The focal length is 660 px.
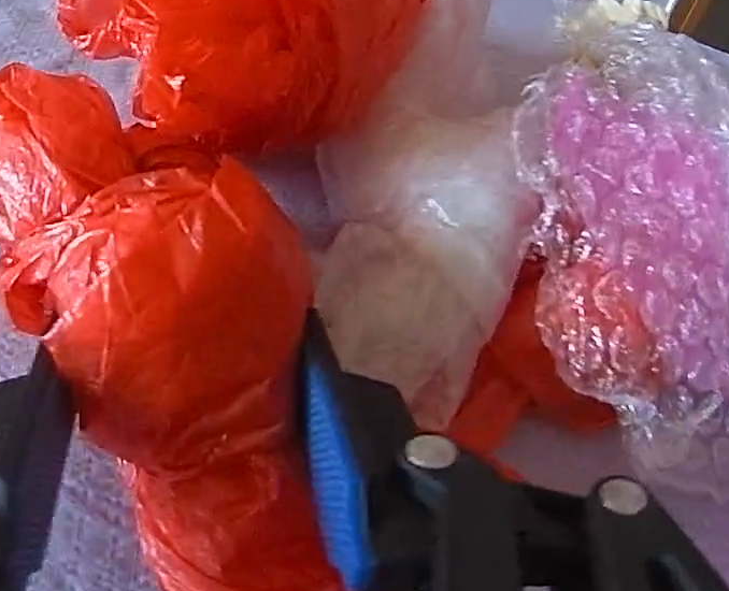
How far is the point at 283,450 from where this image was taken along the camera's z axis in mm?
110

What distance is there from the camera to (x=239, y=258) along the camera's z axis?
10.4 cm

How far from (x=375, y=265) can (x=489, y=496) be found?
69 millimetres

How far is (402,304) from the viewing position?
0.447 ft

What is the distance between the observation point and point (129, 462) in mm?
107

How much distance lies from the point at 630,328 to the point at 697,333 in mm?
17

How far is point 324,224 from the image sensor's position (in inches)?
7.13

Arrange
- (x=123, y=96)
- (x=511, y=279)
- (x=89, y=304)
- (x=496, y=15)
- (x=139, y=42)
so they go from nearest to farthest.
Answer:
(x=89, y=304)
(x=139, y=42)
(x=511, y=279)
(x=123, y=96)
(x=496, y=15)

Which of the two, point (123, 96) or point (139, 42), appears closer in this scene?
point (139, 42)

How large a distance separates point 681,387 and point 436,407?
53 mm

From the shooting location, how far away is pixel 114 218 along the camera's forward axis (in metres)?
0.101

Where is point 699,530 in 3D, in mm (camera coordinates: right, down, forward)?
(100, 70, 166)

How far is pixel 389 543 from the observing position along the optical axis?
0.077 meters

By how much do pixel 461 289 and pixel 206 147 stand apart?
6.1cm

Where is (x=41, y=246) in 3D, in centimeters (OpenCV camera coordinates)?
(-5.6, -0.7, 10.4)

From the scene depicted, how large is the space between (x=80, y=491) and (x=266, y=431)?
1.87 inches

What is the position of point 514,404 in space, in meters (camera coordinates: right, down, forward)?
(0.036, 0.026, 0.154)

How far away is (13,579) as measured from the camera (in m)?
0.064

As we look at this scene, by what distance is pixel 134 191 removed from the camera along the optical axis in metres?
0.106

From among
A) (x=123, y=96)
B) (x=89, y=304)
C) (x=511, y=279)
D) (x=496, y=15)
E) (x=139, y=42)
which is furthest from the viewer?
(x=496, y=15)

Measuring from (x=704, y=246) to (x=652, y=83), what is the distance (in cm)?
4.8

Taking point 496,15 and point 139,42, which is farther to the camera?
point 496,15
